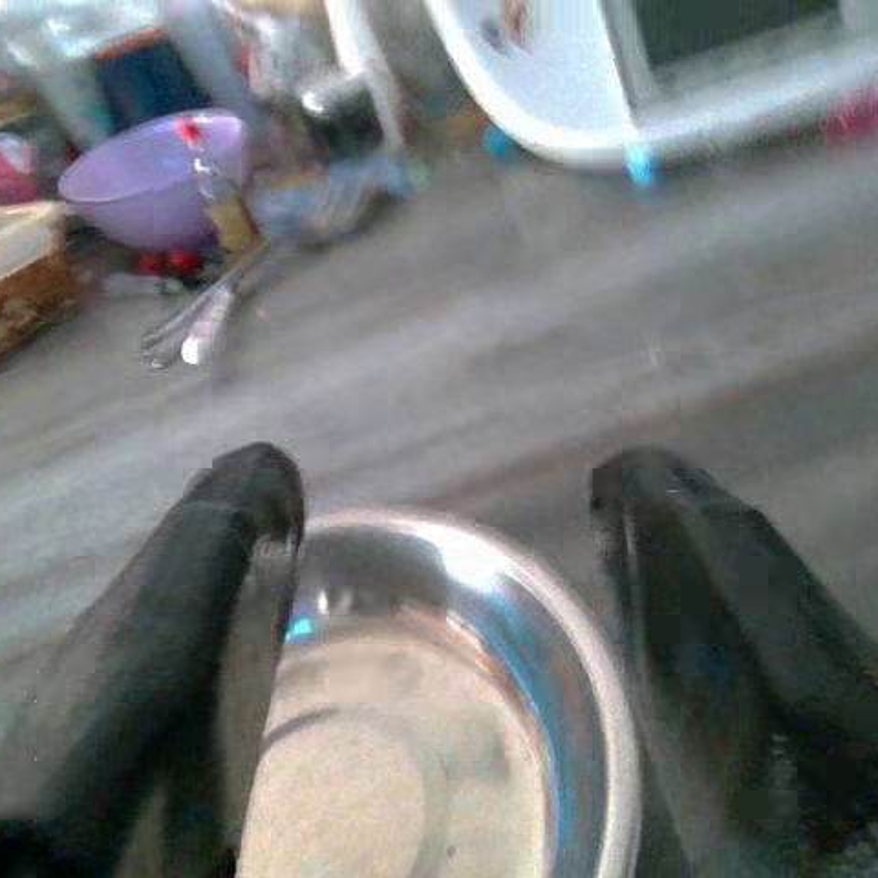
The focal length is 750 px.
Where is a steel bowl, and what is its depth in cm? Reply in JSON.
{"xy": [450, 736], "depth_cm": 17.5}
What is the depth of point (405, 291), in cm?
37.4
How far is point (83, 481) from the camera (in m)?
0.326
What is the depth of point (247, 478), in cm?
9.0
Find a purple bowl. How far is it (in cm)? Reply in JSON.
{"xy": [138, 205], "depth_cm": 49.0}
